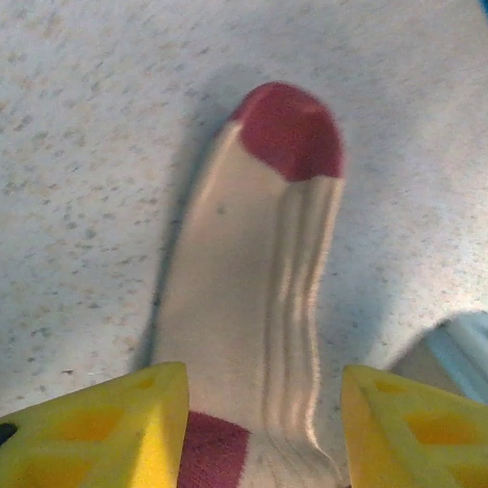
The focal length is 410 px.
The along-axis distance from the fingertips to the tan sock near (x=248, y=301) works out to 8 cm.
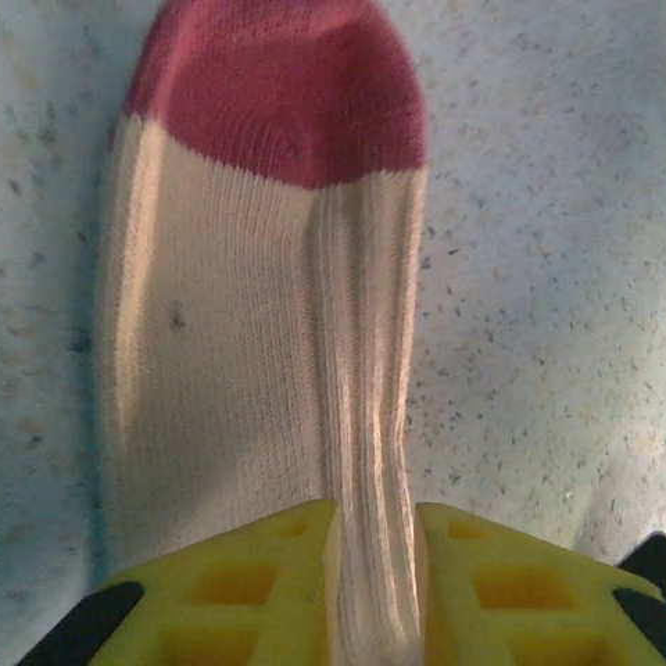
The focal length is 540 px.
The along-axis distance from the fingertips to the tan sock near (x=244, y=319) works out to 4 cm.
